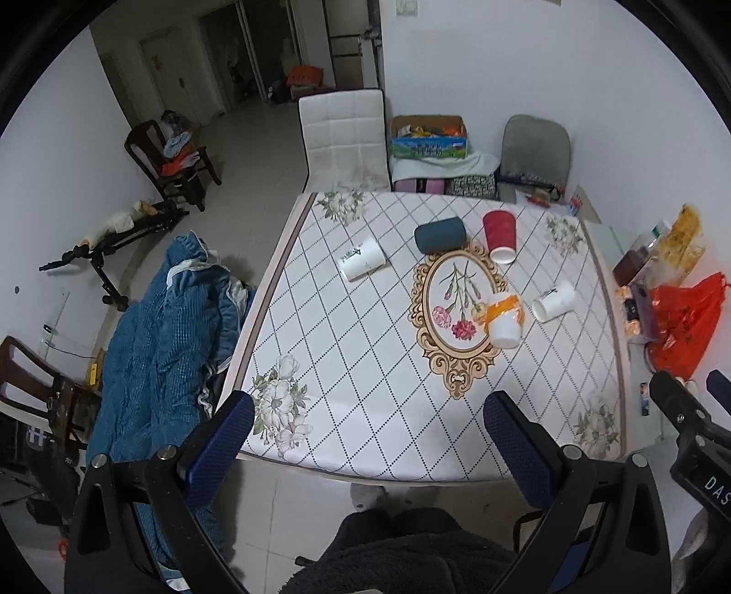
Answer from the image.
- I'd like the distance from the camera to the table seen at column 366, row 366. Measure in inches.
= 19.9
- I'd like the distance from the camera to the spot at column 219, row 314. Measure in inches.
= 38.4
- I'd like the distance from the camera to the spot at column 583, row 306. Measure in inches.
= 20.5
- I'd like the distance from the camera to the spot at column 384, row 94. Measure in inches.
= 41.3
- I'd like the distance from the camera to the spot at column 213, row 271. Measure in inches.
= 38.1
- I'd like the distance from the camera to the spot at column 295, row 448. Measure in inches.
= 17.3
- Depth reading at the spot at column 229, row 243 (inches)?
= 67.8
